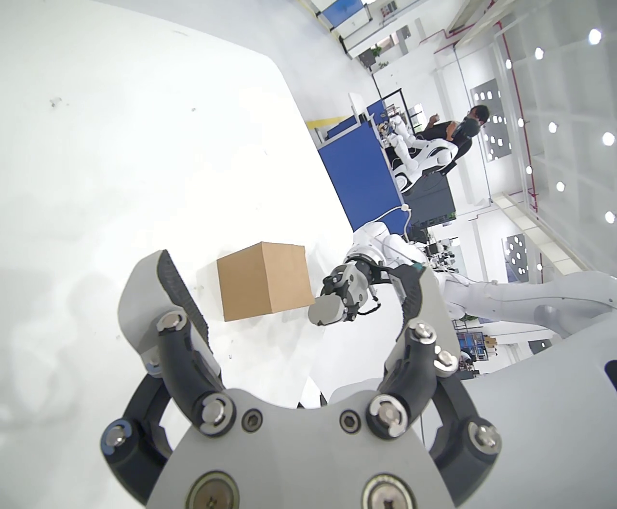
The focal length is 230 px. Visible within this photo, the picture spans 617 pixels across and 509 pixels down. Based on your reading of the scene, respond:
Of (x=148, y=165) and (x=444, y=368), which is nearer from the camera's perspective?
(x=444, y=368)

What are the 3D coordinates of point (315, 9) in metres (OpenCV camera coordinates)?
(0.304, -4.934, 4.205)

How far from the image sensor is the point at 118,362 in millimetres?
187

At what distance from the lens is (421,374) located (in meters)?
0.069

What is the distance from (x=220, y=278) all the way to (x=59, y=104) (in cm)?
23.0

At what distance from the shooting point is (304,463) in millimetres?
51

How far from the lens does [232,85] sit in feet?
1.385

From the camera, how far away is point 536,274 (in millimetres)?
5359

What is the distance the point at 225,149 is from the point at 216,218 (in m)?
0.130

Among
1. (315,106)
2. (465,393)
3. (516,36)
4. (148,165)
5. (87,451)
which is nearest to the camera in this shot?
(465,393)

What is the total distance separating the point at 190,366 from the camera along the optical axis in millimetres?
68

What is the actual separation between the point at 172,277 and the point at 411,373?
0.306ft

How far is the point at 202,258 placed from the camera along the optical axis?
282 millimetres

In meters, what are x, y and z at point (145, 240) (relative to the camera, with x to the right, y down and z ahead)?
(-0.158, -0.021, 0.231)

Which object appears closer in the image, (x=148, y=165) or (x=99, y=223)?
(x=99, y=223)

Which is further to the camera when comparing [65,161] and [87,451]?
[65,161]

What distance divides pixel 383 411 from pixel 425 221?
6.342m

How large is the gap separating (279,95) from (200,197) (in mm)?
446

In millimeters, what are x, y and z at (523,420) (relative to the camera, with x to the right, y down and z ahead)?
(309, 221, 287)

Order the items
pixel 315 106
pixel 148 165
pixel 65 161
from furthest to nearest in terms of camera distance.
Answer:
pixel 315 106 → pixel 148 165 → pixel 65 161

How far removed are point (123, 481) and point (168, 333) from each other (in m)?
0.039

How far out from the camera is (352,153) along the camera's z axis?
3.670 feet

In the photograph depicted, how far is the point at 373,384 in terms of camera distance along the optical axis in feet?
1.508
